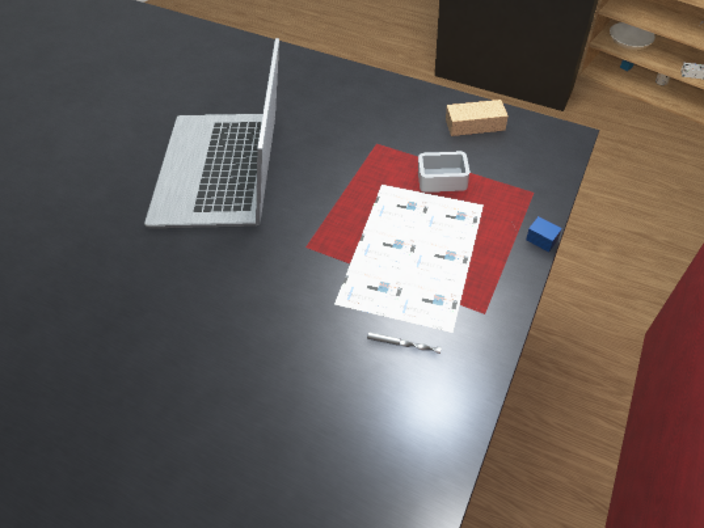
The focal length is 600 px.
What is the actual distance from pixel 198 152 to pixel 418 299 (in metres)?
0.582

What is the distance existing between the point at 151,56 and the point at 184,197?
52.7cm

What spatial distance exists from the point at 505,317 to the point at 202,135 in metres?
0.757

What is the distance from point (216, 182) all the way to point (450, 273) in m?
0.508

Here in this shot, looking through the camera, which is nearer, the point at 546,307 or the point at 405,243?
the point at 405,243

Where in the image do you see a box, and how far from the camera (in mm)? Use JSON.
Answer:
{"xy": [476, 117], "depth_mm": 1271}

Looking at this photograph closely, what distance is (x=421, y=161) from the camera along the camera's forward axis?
1.198m

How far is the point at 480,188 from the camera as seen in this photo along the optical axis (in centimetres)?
120.6

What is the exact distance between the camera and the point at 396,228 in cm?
115.4

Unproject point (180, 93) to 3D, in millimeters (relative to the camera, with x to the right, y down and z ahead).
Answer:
(-406, -405, 1430)

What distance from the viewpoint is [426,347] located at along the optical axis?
0.994 m

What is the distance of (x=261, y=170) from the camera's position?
1052 millimetres

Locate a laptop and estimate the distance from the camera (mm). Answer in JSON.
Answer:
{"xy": [216, 168], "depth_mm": 1257}

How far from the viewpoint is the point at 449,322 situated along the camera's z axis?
1027 mm

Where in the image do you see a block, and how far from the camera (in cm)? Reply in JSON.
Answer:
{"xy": [543, 233], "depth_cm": 108.4}

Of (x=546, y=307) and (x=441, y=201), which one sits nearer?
(x=441, y=201)

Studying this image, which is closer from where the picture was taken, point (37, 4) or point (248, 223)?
point (248, 223)

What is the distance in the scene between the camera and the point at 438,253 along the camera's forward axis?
3.655ft

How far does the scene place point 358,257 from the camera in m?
1.119

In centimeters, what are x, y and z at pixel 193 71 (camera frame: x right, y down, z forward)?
(-39.0, -47.5, 148.0)
